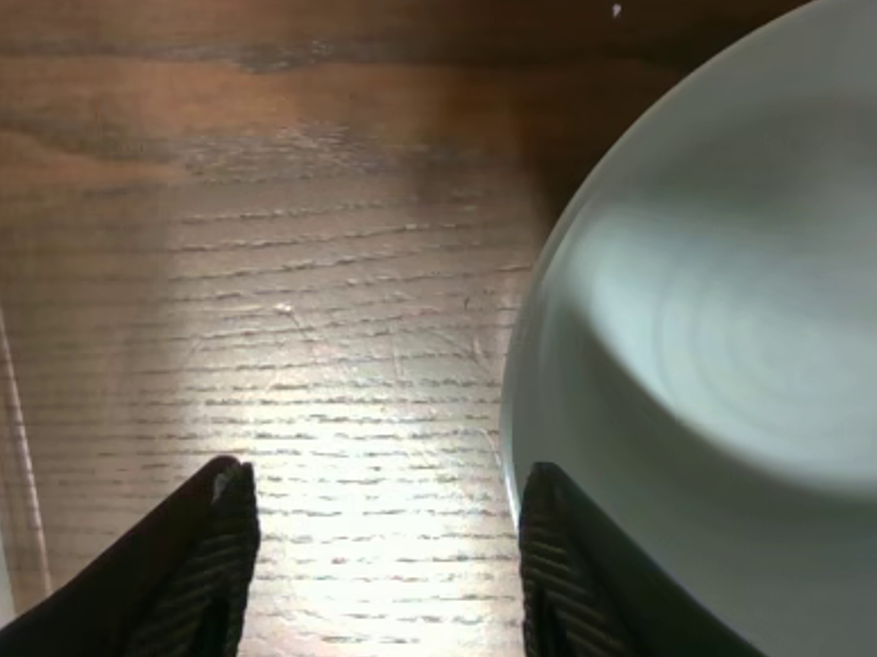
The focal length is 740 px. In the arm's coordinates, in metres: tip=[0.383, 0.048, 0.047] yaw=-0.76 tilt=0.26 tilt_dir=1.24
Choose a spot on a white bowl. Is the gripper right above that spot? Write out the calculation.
White bowl: pixel (805, 368)
Going straight down, the gripper lands at: (411, 364)
Error right in the image ≈ 0.076 m
Error up in the image ≈ 0.004 m
Image right, in the arm's axes = (cos(yaw), sin(yaw)) = (cos(-0.76), sin(-0.76)) = (0.725, -0.689)
Image up, in the arm's axes = (-sin(yaw), cos(yaw)) = (0.689, 0.725)
Move = error right × image right + error up × image up = 0.076 × (0.725, -0.689) + 0.004 × (0.689, 0.725) = (0.058, -0.049) m
New position = tip + move = (0.383, 0.048) + (0.058, -0.049) = (0.441, -0.001) m
Length of the move = √(0.058² + (-0.049)²) = 0.076 m
Lined up (within 0.02 m)? 0.076 ≥ 0.02, so no
